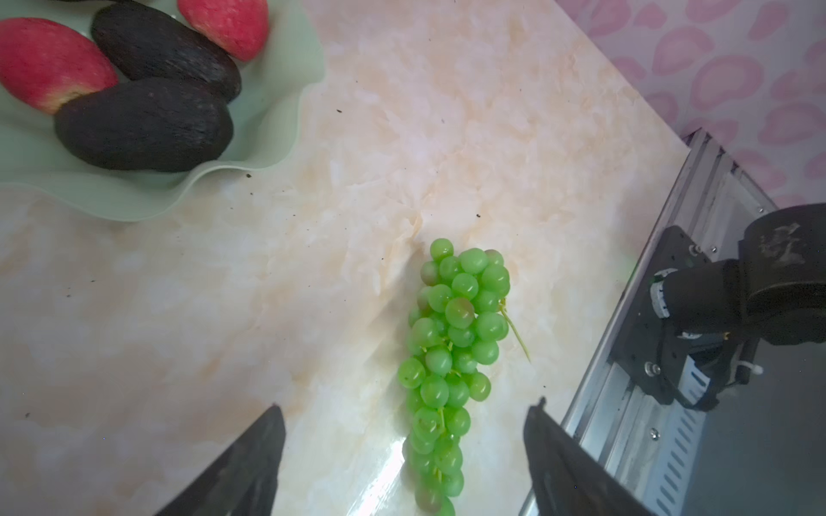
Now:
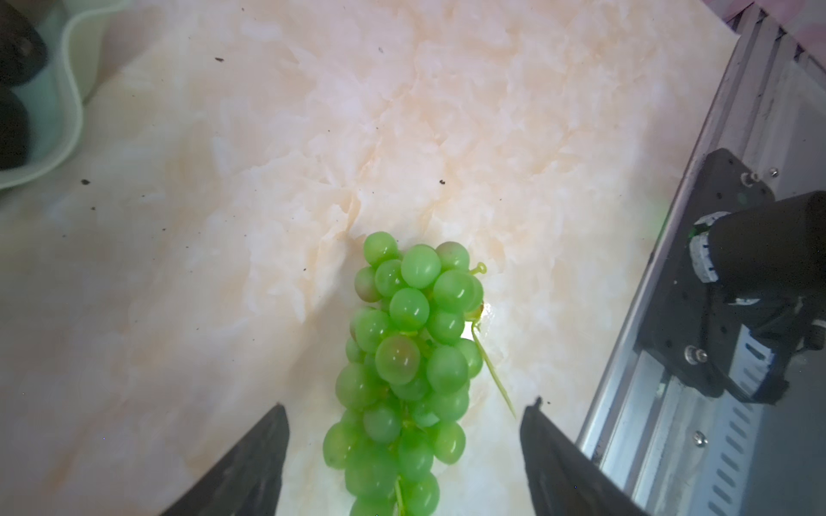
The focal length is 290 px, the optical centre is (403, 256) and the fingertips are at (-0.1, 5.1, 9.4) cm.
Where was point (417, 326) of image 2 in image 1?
[470, 297]
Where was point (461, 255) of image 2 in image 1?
[499, 258]
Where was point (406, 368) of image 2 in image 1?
[464, 320]
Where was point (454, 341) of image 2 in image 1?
[492, 310]
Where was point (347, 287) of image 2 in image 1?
[411, 276]
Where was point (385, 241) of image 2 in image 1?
[446, 244]
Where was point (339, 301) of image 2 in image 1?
[404, 285]
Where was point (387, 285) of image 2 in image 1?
[450, 270]
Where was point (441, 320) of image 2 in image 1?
[484, 297]
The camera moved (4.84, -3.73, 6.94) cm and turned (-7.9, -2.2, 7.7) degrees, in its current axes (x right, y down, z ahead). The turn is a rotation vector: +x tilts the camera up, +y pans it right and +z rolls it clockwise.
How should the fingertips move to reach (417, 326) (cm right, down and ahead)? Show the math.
In image 1: (470, 297)
Lens distortion: small
With the camera's turn undone = (470, 297) rotated by (7.9, 2.2, -7.7) degrees = (483, 247)
Parallax in y = 247 - 326 = -79 px
Pixels from centre = 247 - 256 = -9 px
Depth = (focal length × move down - pixels from centre × move ahead) / parallax = (290 × (-3.73) - (-9) × 6.94) / (-79) = (-1081.7 - (-62.46)) / (-79) = -1019.24 / (-79) = 12.9 cm
Right of the camera ≈ 0.6 cm
Down from the camera ≈ 2.9 cm
Offset = (right, down, depth) - fingertips = (0.6, 2.9, 12.9) - (-0.1, 5.1, 9.4) = (0.7, -2.2, 3.5) cm
Between the fingers? no
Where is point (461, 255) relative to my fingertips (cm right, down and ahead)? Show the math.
In image 1: (499, 258)
Lens distortion: small
With the camera's turn undone = (499, 258) rotated by (7.9, 2.2, -7.7) degrees = (509, 204)
Parallax in y = 204 - 255 = -51 px
Pixels from centre = 204 - 256 = -52 px
Depth = (focal length × move down - pixels from centre × move ahead) / parallax = (290 × (-3.73) - (-52) × 6.94) / (-51) = (-1081.7 - (-360.88)) / (-51) = -720.82 / (-51) = 14.1 cm
Right of the camera = (x - centre x) × depth / focal length = (461 - 403) × 14.1 / 290 = 2.8 cm
Down from the camera = (y - centre y) × depth / focal length = (255 - 256) × 14.1 / 290 = 0.0 cm
Offset = (right, down, depth) - fingertips = (2.8, 0.0, 14.1) - (-0.1, 5.1, 9.4) = (2.9, -5.1, 4.7) cm
Between the fingers? no
